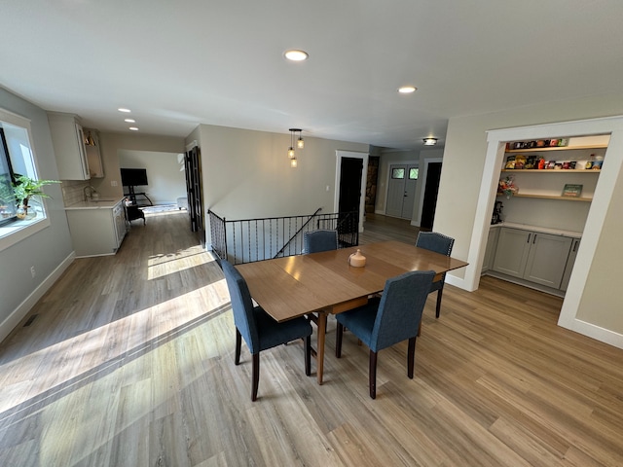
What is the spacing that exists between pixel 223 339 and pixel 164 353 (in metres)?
0.51

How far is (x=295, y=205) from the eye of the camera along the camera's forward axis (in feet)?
20.2

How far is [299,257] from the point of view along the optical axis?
8.59 feet

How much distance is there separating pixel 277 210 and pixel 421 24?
15.6 feet

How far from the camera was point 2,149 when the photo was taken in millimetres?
3020

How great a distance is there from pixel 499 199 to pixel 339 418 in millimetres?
4330

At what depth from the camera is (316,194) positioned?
6469mm

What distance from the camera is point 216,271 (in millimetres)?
4086

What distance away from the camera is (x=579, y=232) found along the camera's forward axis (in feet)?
11.5

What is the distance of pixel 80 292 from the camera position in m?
3.29

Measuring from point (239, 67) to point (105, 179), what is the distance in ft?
20.3

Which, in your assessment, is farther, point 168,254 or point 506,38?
point 168,254

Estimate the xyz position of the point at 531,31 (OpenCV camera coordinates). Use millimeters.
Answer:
(1233, -1135, 1418)

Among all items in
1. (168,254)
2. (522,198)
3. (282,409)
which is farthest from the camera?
(168,254)

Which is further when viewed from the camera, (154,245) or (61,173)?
(154,245)

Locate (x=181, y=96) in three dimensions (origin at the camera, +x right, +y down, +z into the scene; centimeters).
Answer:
(-149, -157, 289)

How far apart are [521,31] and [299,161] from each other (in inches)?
190

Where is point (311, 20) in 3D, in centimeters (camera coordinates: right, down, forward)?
(0, -118, 140)

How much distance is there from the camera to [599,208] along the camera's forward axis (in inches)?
100

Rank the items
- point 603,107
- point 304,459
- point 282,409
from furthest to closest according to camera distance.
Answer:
point 603,107
point 282,409
point 304,459

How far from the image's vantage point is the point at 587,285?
2.69 m

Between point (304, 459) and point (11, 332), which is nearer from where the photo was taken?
point (304, 459)

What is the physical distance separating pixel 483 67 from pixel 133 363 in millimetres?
3666
